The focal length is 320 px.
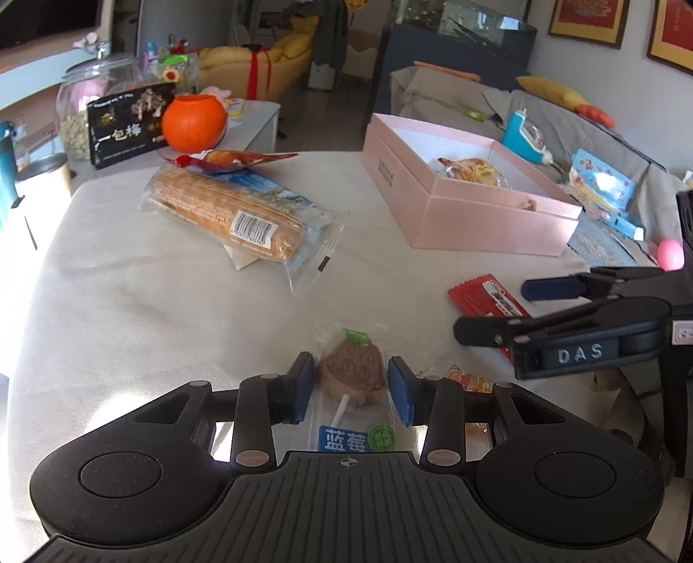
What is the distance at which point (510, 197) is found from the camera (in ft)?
0.836

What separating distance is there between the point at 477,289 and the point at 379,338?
0.318ft

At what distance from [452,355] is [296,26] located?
2.283m

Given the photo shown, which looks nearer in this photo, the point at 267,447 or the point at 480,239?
the point at 267,447

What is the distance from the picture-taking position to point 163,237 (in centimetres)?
22.7

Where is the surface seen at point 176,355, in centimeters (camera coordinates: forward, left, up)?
(15.6, 9.3, -3.8)

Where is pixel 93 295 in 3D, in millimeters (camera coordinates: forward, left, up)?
(171, 172, -6)

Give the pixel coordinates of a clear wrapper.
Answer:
(352, 372)

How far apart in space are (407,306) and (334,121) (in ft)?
8.817

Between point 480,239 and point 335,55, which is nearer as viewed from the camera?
point 480,239

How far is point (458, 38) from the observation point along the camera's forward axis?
158.3 centimetres

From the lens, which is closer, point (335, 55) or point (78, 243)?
point (78, 243)

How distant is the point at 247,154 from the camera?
0.303 meters

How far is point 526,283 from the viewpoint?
0.243 m

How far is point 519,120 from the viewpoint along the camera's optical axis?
95.1 centimetres

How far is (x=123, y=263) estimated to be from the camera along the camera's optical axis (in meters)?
0.197

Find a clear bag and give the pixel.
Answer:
[225, 212]

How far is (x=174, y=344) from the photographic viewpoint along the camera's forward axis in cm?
16.1

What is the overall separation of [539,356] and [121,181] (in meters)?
0.400
